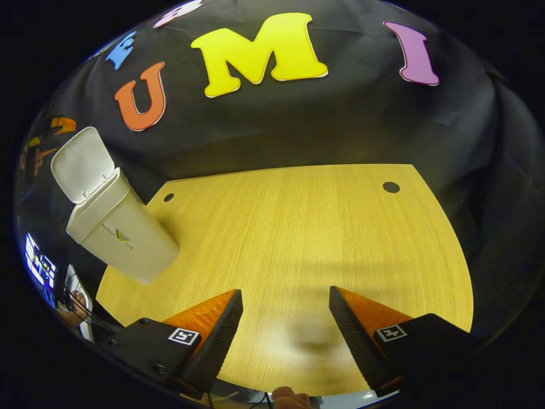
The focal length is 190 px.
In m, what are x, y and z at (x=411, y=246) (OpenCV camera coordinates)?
(0.311, 0.104, 0.315)

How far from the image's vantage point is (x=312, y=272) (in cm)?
34.1

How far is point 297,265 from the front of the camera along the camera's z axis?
361 mm

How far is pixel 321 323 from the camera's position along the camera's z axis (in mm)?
254

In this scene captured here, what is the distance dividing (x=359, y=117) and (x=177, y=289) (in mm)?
726

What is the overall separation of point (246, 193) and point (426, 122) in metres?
0.672

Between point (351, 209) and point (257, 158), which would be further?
point (257, 158)

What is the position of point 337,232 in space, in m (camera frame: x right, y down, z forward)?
(0.151, 0.074, 0.402)

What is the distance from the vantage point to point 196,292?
13.99 inches

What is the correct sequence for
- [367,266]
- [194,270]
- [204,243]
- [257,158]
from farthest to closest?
[257,158], [204,243], [194,270], [367,266]

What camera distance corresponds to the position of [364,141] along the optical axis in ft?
1.654

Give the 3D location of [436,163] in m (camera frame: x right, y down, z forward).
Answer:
(0.615, -0.186, 0.465)

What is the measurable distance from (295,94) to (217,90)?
0.775 ft

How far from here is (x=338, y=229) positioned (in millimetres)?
408

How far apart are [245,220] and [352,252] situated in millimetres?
294

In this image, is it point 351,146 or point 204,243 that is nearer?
point 204,243

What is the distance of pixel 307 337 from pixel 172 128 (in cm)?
79.4

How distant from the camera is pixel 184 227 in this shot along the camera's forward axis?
536 mm

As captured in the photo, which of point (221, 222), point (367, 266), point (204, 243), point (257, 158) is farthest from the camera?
point (257, 158)

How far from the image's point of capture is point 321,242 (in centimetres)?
39.2

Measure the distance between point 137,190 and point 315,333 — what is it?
115.6 centimetres

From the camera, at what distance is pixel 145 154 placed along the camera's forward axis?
657 millimetres

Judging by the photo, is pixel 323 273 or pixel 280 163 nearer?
pixel 323 273
